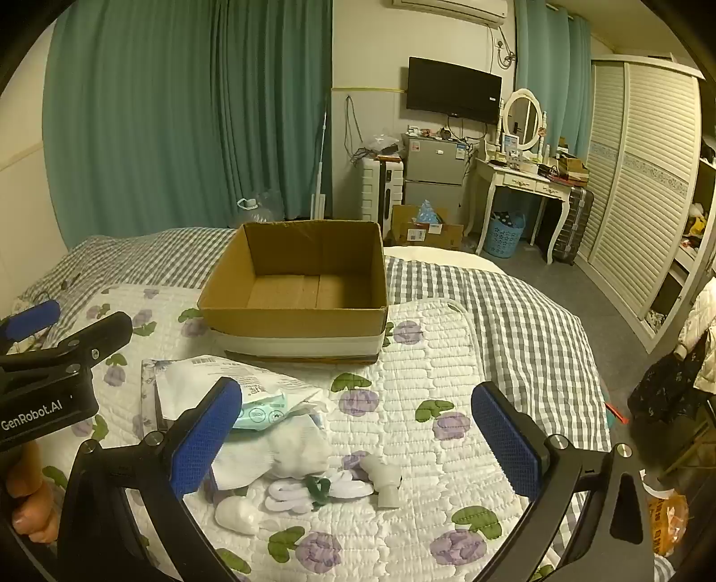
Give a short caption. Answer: Gripper over a bed in a bedroom
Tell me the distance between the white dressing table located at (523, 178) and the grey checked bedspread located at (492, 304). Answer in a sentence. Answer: The distance of the white dressing table located at (523, 178) from the grey checked bedspread located at (492, 304) is about 1.67 metres.
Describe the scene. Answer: An empty cardboard box sits on a bed with a white floral quilt over a checked cover, with a pile of mostly white items in front of it. Black gripper jaws with blue pads reach in from the edges. Behind the bed are teal curtains, a wall-mounted TV, a small fridge, a dressing table with a mirror and a white wardrobe.
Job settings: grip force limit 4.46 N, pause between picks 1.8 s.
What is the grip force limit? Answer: 4.46 N
